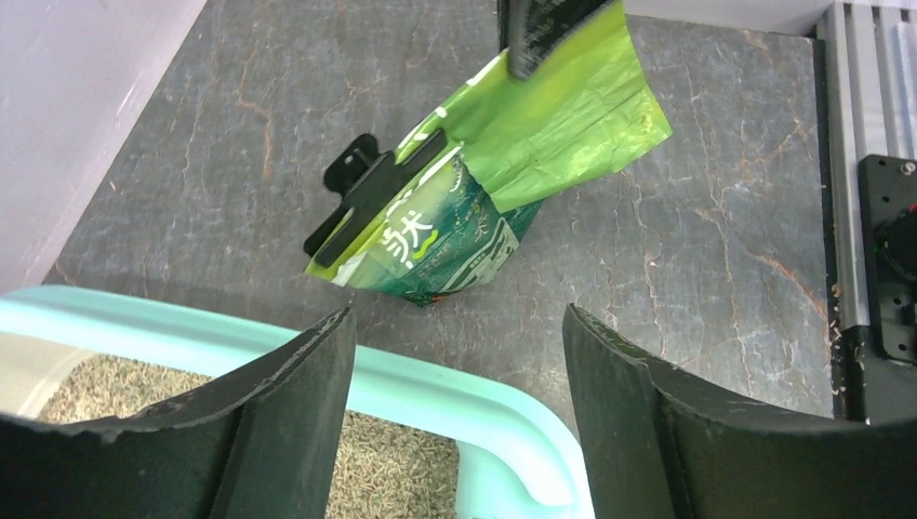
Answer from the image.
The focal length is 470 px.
Question: Operator check: the black clip near 351,200 left or right of TCP? Tell me briefly.
Answer: Left, no doubt.

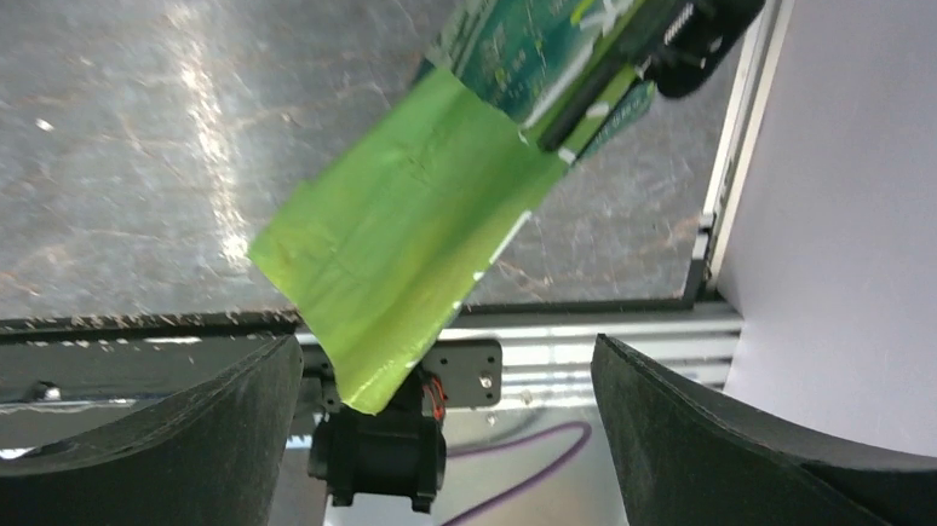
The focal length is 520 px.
Question: Operator check: the green bag near 413,248 left or right of TCP? Tell me briefly.
Answer: Left, no doubt.

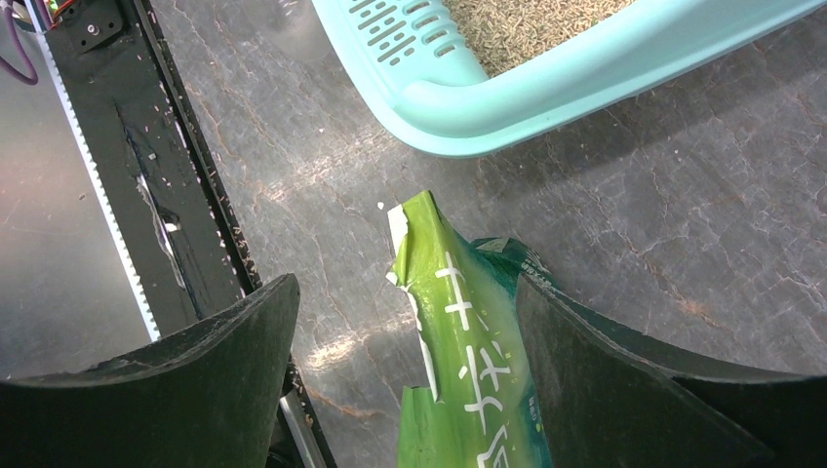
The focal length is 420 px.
Question: Operator check: the green bag near 458,390 left or right of TCP? Tell me briefly.
Answer: Right, no doubt.

